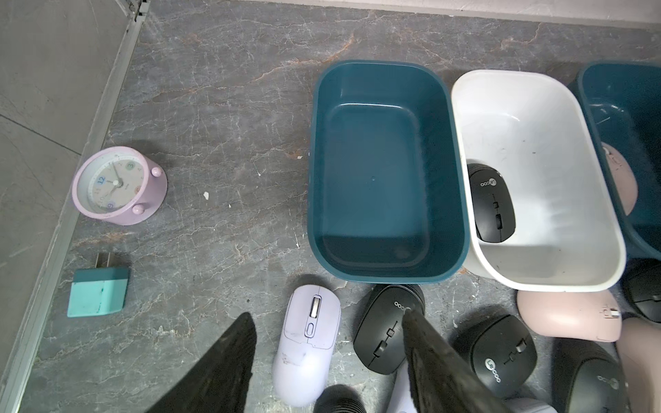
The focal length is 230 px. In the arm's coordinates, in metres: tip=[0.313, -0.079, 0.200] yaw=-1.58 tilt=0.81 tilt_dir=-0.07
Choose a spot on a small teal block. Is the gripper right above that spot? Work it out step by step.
Small teal block: pixel (98, 291)
Going straight down, the gripper lands at: (321, 301)
Offset right in the picture: about -0.232 m
Offset up in the picture: about 0.009 m
Picture right, in the arm's axes = (cos(yaw), sin(yaw)) = (cos(-1.58), sin(-1.58)) = (-0.009, -1.000)
Picture up, in the arm's axes = (-sin(yaw), cos(yaw)) = (1.000, -0.009)
Move = offset right * picture right + offset up * picture up = -0.232 * (-0.009, -1.000) + 0.009 * (1.000, -0.009) = (0.011, 0.232) m
New position = tip + move = (0.313, -0.079) + (0.011, 0.232) = (0.324, 0.153) m
Length of the move = sqrt(0.011^2 + 0.232^2) = 0.232 m
Lined up (within 0.02 m)? 0.232 >= 0.02, so no
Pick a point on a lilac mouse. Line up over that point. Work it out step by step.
Lilac mouse: pixel (307, 343)
Going straight down, the gripper lands at: (321, 301)
Offset right in the picture: about -0.013 m
Offset up in the picture: about -0.036 m
Picture right, in the arm's axes = (cos(yaw), sin(yaw)) = (cos(-1.58), sin(-1.58)) = (-0.009, -1.000)
Picture up, in the arm's axes = (-sin(yaw), cos(yaw)) = (1.000, -0.009)
Move = offset right * picture right + offset up * picture up = -0.013 * (-0.009, -1.000) + (-0.036) * (1.000, -0.009) = (-0.036, 0.013) m
New position = tip + move = (0.313, -0.079) + (-0.036, 0.013) = (0.277, -0.066) m
Length of the move = sqrt((-0.036)^2 + 0.013^2) = 0.038 m
Lined up before the move (within 0.02 m)? 0.038 >= 0.02, so no
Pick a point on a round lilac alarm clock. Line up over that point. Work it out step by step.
Round lilac alarm clock: pixel (117, 186)
Going straight down, the gripper lands at: (321, 301)
Offset right in the picture: about -0.242 m
Offset up in the picture: about 0.119 m
Picture right, in the arm's axes = (cos(yaw), sin(yaw)) = (cos(-1.58), sin(-1.58)) = (-0.009, -1.000)
Picture up, in the arm's axes = (-sin(yaw), cos(yaw)) = (1.000, -0.009)
Move = offset right * picture right + offset up * picture up = -0.242 * (-0.009, -1.000) + 0.119 * (1.000, -0.009) = (0.121, 0.241) m
New position = tip + move = (0.313, -0.079) + (0.121, 0.241) = (0.434, 0.162) m
Length of the move = sqrt(0.121^2 + 0.241^2) = 0.270 m
Lined up before the move (within 0.02 m)? 0.270 >= 0.02, so no
